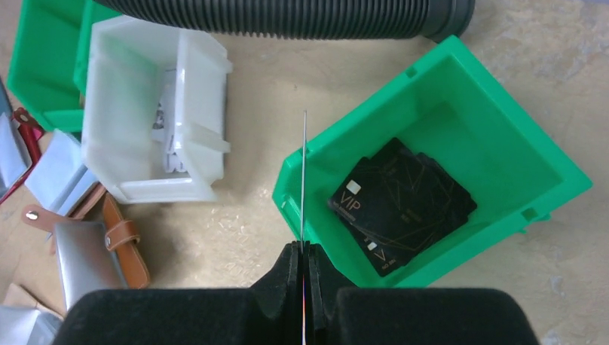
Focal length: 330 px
**Camera-to-point at [460, 72] range? A rough figure will do. Tell me briefly.**
21 centimeters, roughly.

**how far away is the point at [19, 260] from the camera in this shot
A rough figure will do. Tell me briefly.**
Around 44 centimeters.

**distance from camera to the point at [598, 310]? A rough figure will do. Tell me briefly.**
It's roughly 22 centimeters from the lens.

**Give me the difference in range between the point at [359, 41] and the point at [598, 323], the first being farther. A rough figure will do. Tell me briefly.**
The point at [359, 41] is farther by 9 centimeters.

**Answer this for the image: the point at [327, 169] closer to the camera than the point at [126, 193]?**
yes

**Kindly provide the distance between the point at [19, 260] and the point at [359, 41]. A rough figure will do. Tell me briefly.**
roughly 52 centimeters

